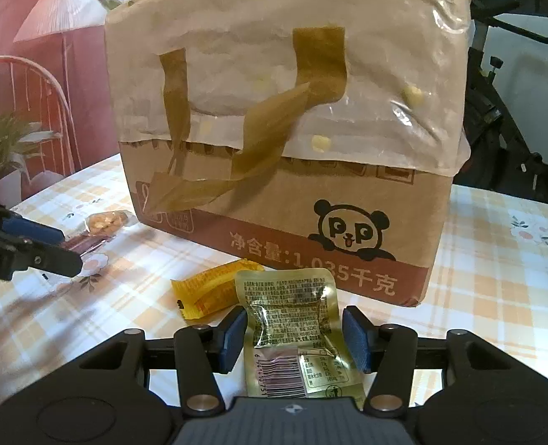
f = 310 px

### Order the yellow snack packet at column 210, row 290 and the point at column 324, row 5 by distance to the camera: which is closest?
The point at column 324, row 5

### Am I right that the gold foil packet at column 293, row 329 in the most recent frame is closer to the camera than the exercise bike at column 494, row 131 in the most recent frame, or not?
Yes

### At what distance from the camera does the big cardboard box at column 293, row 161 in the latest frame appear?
0.176m

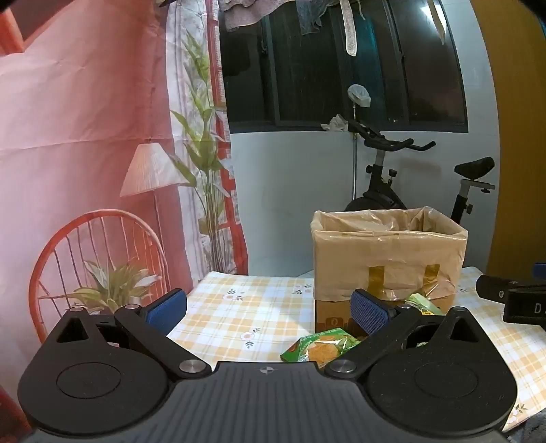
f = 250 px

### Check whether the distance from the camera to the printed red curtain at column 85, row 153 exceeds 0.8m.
No

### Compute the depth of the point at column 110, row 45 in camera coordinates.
0.368m

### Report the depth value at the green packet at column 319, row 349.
0.358m

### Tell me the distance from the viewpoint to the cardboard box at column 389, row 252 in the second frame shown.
0.390m

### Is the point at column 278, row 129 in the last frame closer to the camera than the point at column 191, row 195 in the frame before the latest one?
No

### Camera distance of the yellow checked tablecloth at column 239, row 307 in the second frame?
0.609m

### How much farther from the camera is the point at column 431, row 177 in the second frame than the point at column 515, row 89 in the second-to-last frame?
0.397m

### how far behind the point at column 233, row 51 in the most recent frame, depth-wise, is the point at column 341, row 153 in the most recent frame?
0.451m

